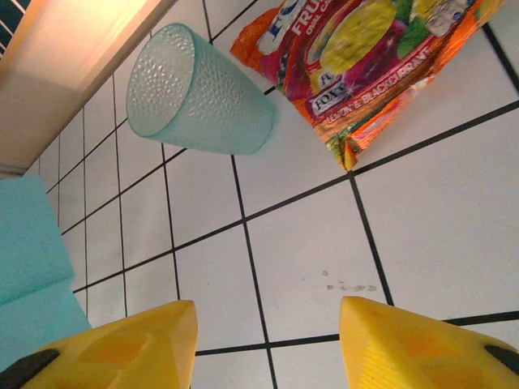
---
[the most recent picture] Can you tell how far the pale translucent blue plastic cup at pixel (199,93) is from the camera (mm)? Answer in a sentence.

Its depth is about 189 mm.

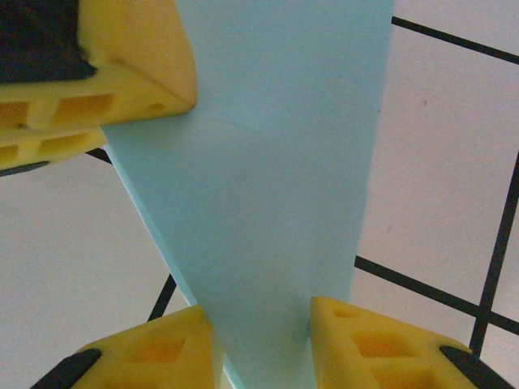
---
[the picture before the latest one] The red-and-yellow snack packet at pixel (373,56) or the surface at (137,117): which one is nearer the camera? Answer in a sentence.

The closer one is the red-and-yellow snack packet at pixel (373,56).

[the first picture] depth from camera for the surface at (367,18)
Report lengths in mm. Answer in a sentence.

The depth is 191 mm.

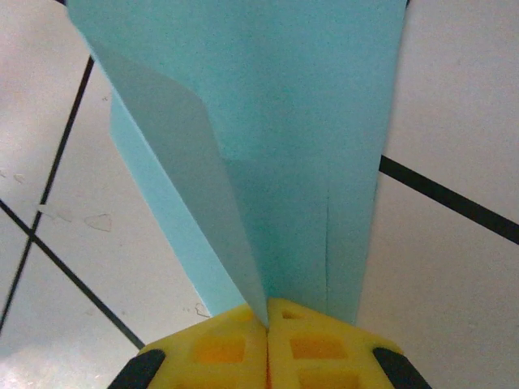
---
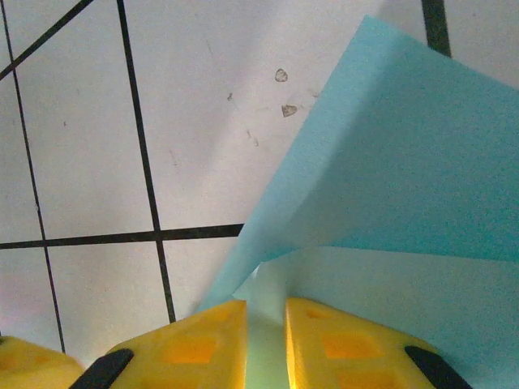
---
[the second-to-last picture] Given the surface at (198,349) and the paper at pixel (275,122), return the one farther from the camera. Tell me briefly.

Looks like the paper at pixel (275,122).

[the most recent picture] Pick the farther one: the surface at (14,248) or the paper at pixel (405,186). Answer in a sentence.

The farther one is the surface at (14,248).

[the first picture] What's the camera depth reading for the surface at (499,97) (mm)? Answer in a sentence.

That's 171 mm.

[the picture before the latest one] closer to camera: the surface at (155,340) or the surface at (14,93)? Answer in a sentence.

I'd say the surface at (155,340).

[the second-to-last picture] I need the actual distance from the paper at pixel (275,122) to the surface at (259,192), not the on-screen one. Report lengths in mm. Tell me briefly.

21 mm or so.

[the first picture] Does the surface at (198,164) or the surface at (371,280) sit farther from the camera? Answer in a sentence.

The surface at (198,164) is the farther one.

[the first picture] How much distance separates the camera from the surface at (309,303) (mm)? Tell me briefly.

Roughly 225 mm.

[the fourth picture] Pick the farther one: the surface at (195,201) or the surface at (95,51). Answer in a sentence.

The surface at (95,51) is the more distant one.

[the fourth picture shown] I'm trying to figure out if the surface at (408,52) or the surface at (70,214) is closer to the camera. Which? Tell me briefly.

The surface at (408,52), it seems.

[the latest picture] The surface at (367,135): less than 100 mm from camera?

Yes

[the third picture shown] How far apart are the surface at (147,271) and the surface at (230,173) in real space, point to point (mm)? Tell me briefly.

Roughly 51 mm in a straight line.

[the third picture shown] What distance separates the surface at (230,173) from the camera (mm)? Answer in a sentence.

That's 101 mm.

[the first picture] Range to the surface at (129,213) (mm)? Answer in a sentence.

The depth is 395 mm.

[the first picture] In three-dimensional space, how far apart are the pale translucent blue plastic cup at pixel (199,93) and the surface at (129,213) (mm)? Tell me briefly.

Around 254 mm.

